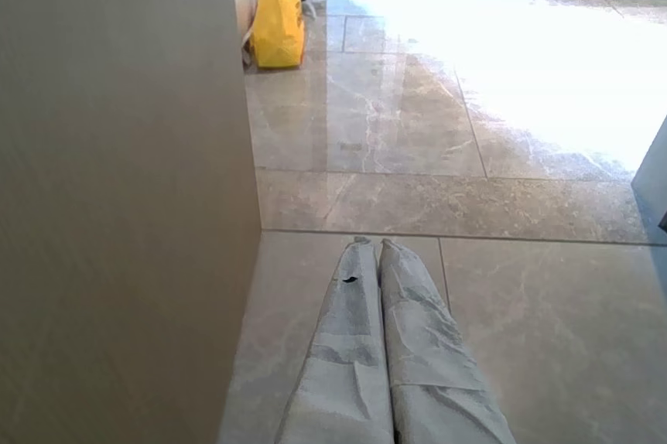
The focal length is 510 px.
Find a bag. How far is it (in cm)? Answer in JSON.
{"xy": [278, 25], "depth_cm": 165.7}
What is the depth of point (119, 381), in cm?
44.0
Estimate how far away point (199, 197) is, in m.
0.664
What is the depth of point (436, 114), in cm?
155.2
